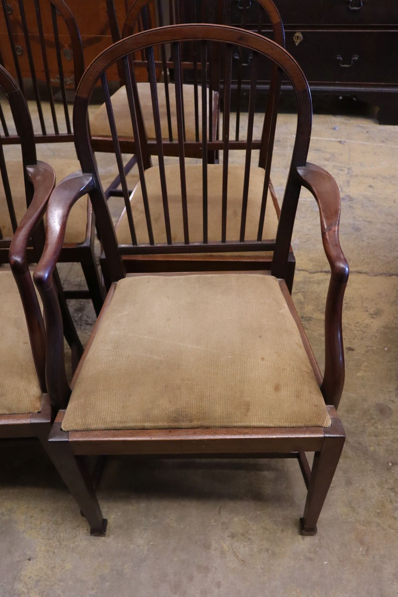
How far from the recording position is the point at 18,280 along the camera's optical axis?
0.77 m

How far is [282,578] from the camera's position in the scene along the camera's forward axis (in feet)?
3.41

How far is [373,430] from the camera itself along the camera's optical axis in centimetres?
134

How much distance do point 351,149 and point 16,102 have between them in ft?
7.79

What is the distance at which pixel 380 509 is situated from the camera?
116 cm

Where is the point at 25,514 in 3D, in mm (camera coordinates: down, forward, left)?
(570, 1168, 458)

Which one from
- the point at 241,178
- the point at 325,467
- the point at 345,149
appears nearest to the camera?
the point at 325,467

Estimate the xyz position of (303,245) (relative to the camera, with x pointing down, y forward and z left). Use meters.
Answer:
(-0.25, 2.09, -0.49)

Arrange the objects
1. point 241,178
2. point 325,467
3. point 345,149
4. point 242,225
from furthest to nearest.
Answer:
point 345,149
point 241,178
point 242,225
point 325,467

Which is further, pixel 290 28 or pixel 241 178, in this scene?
pixel 290 28

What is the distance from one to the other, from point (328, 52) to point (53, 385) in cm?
298

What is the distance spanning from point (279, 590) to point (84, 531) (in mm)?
497

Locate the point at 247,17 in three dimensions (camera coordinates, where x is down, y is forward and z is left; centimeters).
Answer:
(-185, 293, -32)

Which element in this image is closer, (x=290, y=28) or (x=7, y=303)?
(x=7, y=303)

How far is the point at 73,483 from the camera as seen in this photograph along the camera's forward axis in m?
0.96

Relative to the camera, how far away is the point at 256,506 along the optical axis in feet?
3.84

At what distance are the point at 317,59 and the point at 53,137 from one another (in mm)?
2099

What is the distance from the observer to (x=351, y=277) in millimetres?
1900

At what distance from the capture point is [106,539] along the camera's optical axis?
1.12m

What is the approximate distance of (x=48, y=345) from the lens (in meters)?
0.83

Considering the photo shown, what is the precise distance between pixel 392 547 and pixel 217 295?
0.75m

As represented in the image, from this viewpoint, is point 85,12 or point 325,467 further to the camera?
point 85,12

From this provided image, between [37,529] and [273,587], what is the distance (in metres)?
0.60
